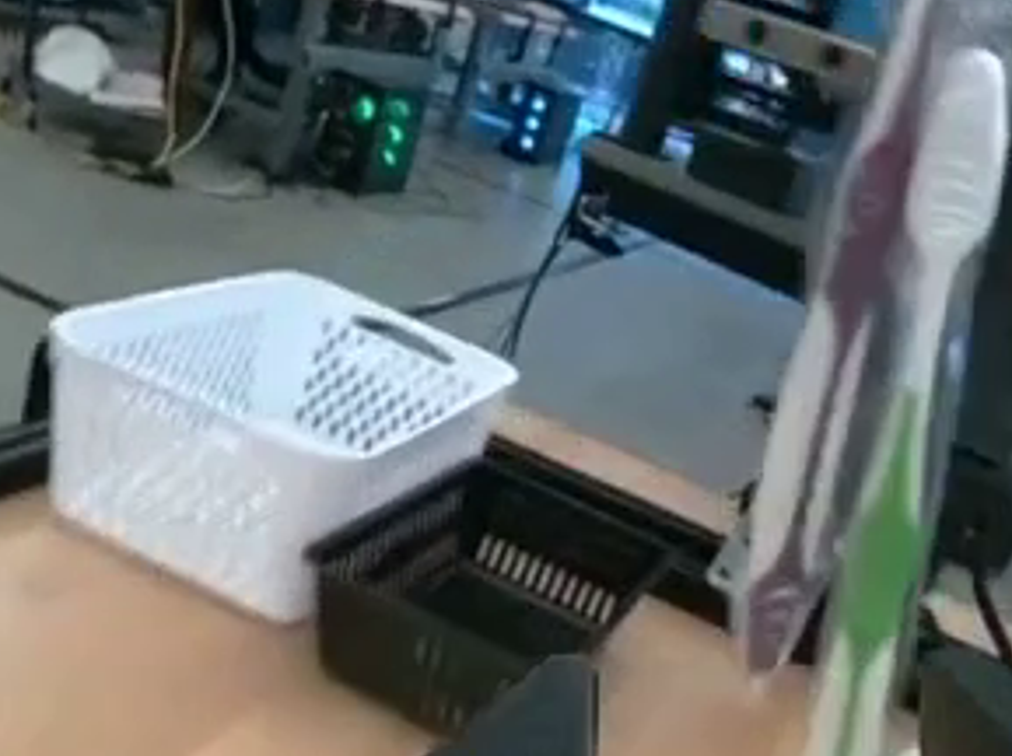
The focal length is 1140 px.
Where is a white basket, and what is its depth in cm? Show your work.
Pixel: (197, 449)
Edges: (55, 343), (401, 495)
Span in the image = sqrt((401 - 55)^2 + (495 - 343)^2) = 378 px
Physical span: about 14.6 cm
Depth = focal length * physical span / span in the image = 1140 * 14.6 / 378 = 44.0 cm
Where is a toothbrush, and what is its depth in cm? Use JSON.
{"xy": [968, 113], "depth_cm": 18.6}
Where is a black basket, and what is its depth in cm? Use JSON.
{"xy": [484, 582], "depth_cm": 55.4}
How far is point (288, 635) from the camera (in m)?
0.47
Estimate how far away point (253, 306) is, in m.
0.59
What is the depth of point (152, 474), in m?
0.45
